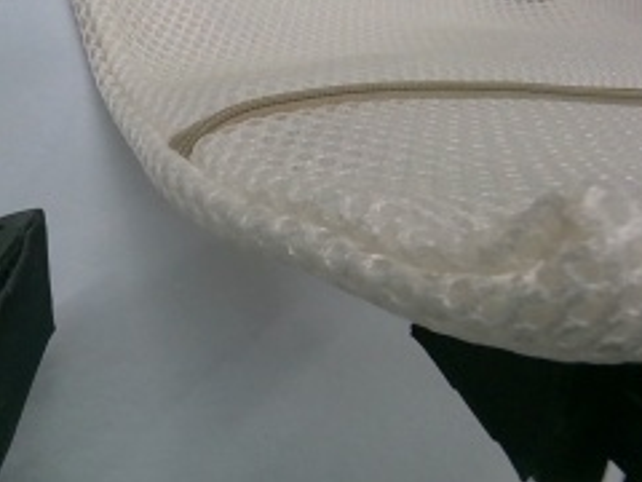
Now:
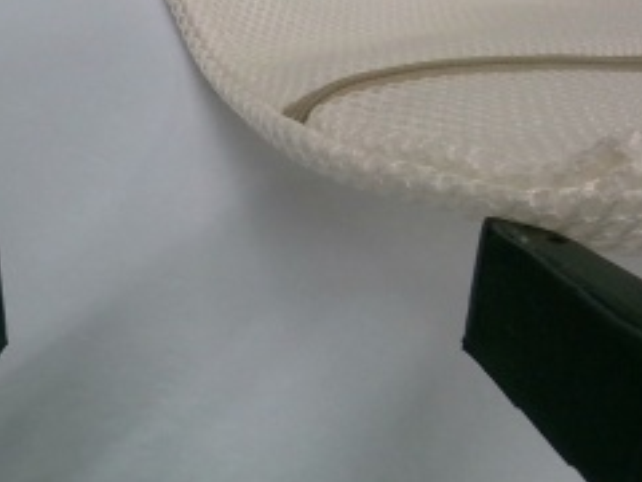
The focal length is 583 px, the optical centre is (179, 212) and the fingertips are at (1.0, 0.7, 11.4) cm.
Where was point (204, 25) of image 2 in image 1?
[108, 32]
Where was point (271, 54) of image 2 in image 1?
[182, 71]
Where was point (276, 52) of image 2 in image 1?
[190, 68]
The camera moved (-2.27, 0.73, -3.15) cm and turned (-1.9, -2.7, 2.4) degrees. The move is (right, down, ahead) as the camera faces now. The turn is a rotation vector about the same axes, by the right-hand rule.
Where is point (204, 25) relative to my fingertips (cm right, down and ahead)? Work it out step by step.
Match in image 1: (108, 32)
Lens distortion: small
Without the rotation = (108, 32) rotated by (1.9, 2.7, -2.4) degrees = (127, 14)
Parallax in x = 127 - 204 = -77 px
Pixels from centre = 127 - 179 = -52 px
Depth = (focal length * move right - pixels from centre * move ahead) / parallax = (583 * (-2.27) - (-52) * (-3.15)) / (-77) = (-1323.41 - 163.8) / (-77) = -1487.21 / (-77) = 19.3 cm
Right of the camera = (x - centre x) * depth / focal length = (204 - 179) * 19.3 / 583 = 0.8 cm
Down from the camera = (y - centre y) * depth / focal length = (25 - 212) * 19.3 / 583 = -6.2 cm
Offset = (right, down, depth) - fingertips = (0.8, -6.2, 19.3) - (1.0, 0.7, 11.4) = (-0.2, -6.9, 7.9) cm
Between the fingers? no
